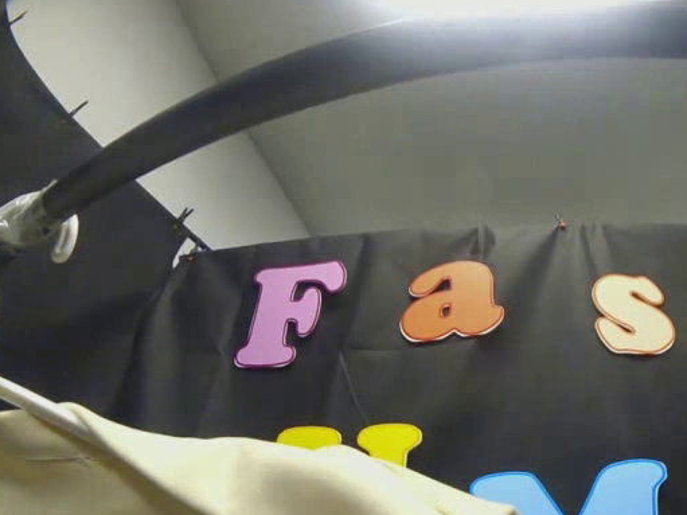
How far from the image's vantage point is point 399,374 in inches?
30.68

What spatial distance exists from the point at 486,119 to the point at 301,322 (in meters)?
1.521

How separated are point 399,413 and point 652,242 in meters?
0.732

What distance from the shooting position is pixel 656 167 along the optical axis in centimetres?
173.0

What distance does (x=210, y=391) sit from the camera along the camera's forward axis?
909mm

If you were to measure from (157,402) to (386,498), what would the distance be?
1006mm

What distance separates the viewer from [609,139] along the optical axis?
1.748m

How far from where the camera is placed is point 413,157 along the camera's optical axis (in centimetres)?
222.1

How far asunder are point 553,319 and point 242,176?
6.583ft

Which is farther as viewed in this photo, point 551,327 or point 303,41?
point 303,41

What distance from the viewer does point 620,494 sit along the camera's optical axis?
0.453m

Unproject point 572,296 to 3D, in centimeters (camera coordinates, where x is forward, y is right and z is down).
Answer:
(77.8, 45.6, 7.8)

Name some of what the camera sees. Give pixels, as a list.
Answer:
- rail (477, 57)

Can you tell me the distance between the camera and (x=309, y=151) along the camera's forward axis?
93.29 inches

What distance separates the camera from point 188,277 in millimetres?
1276

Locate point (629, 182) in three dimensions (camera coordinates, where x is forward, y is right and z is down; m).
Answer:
(1.860, 1.412, -0.525)

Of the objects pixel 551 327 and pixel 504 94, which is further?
pixel 504 94
